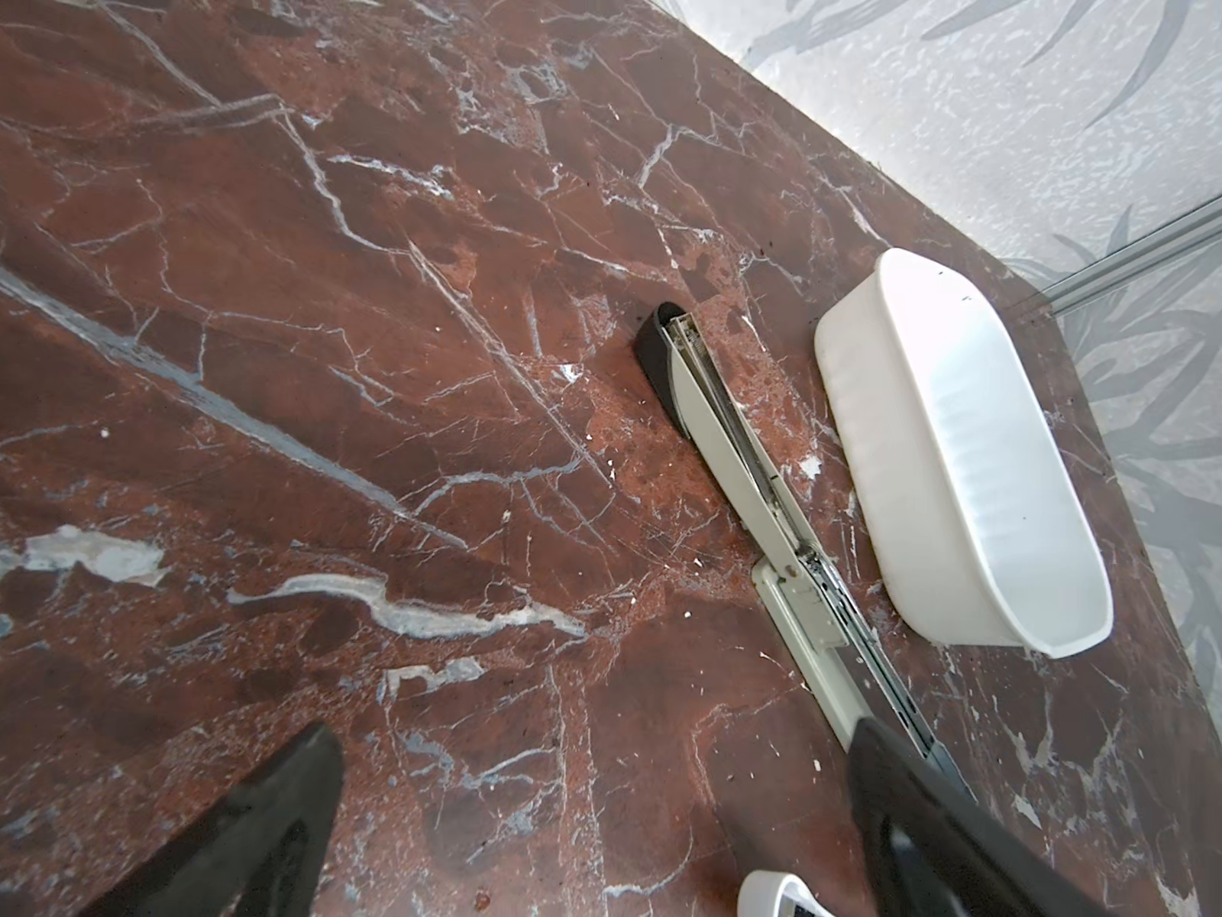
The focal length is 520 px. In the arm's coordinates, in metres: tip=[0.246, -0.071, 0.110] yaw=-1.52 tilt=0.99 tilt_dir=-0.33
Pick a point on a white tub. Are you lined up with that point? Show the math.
White tub: pixel (958, 517)
Spot straight below the gripper: (438, 732)
Offset right in the picture ≈ 0.249 m
Offset up in the picture ≈ 0.090 m
Picture right, in the arm's axes = (cos(yaw), sin(yaw)) = (cos(-1.52), sin(-1.52)) = (0.051, -0.999)
Picture up, in the arm's axes = (-sin(yaw), cos(yaw)) = (0.999, 0.051)
Move = offset right · picture right + offset up · picture up = 0.249 · (0.051, -0.999) + 0.090 · (0.999, 0.051) = (0.103, -0.244) m
Goal = tip + move = (0.246, -0.071) + (0.103, -0.244) = (0.349, -0.315) m
Distance to move = √(0.103² + (-0.244)²) = 0.265 m
Lined up (within 0.02 m)? 0.265 ≥ 0.02, so no
